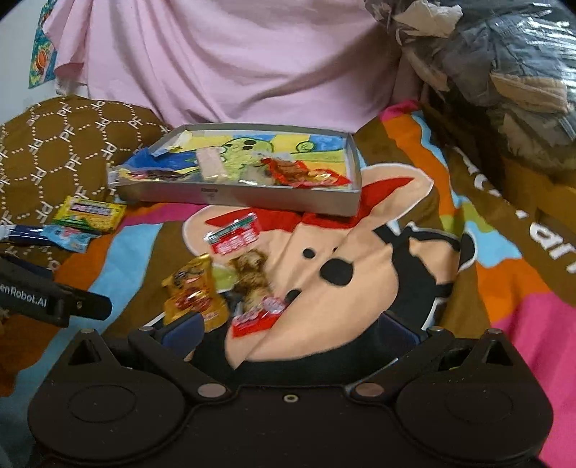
### Which one is deeper in the image, the red-white packet located at (256, 317) or the shallow grey tray located at (252, 196)?
the shallow grey tray

### Give an estimate of the overall length of the small red-green packet located at (236, 234).
around 6.2 centimeters

### Camera-wise, the small red-green packet located at (236, 234) or the gold packet located at (193, 292), which is closer?
the gold packet

### How far into the scene is the brown cookie pack located at (252, 274), counting from the camera?
around 26.9 centimeters

